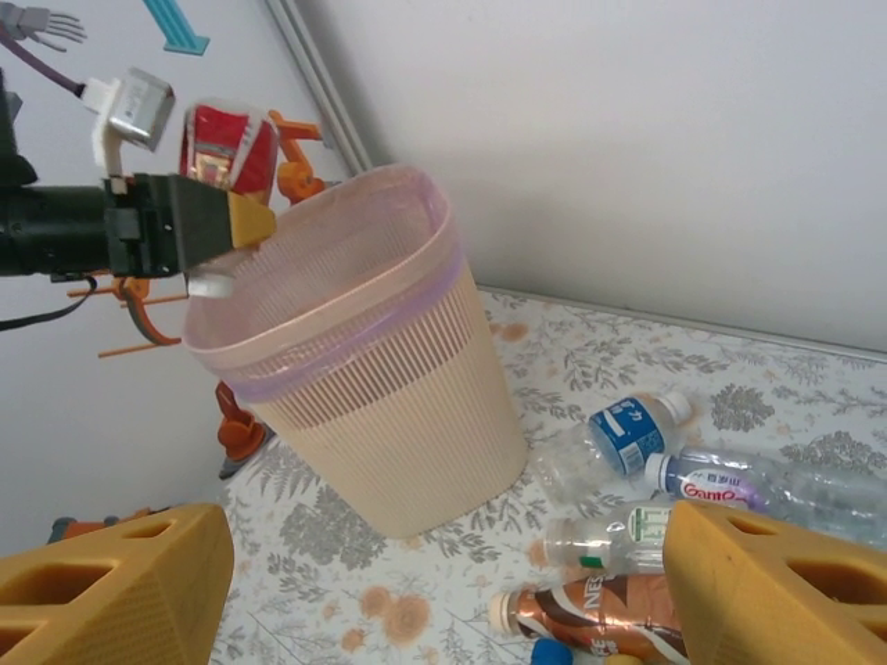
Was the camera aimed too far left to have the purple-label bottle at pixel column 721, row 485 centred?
Yes.
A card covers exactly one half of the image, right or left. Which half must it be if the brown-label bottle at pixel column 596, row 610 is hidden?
Right.
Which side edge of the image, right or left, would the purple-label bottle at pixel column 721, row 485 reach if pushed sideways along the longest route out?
Left.
